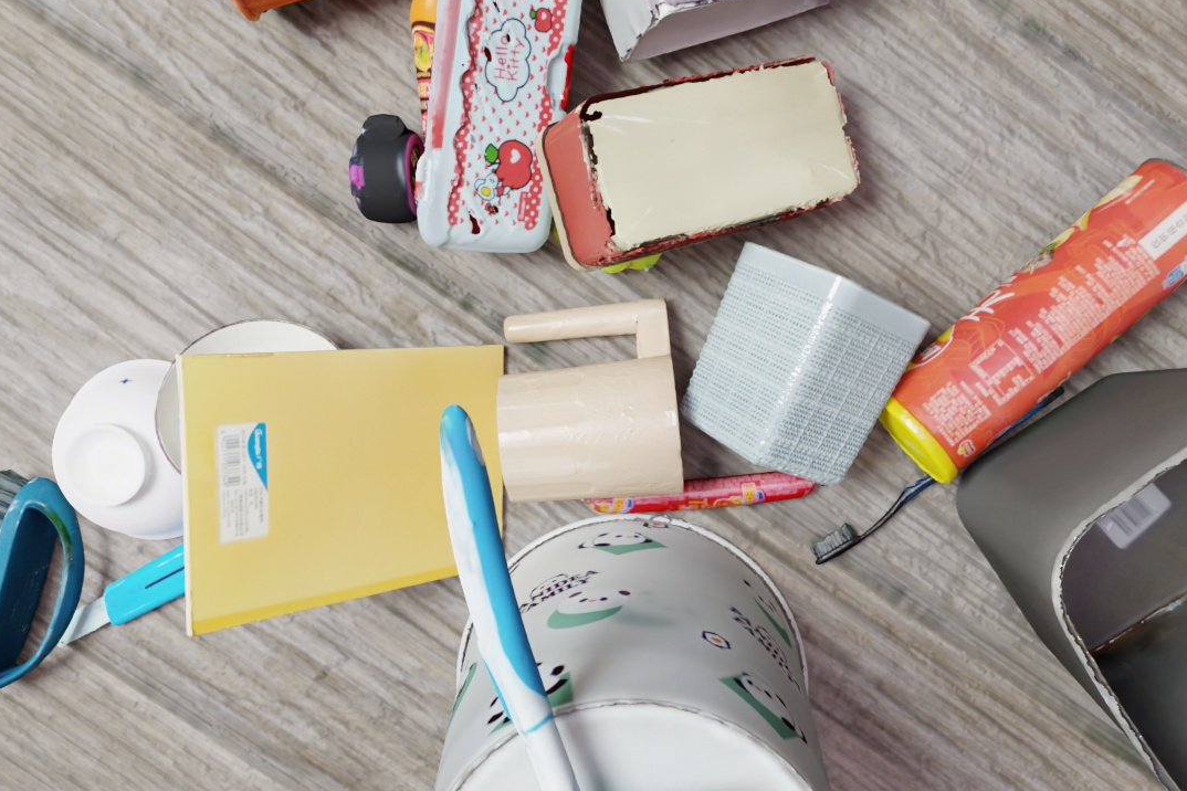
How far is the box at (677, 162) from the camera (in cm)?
56.0
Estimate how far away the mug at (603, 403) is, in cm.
61.4
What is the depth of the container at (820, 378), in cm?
58.7
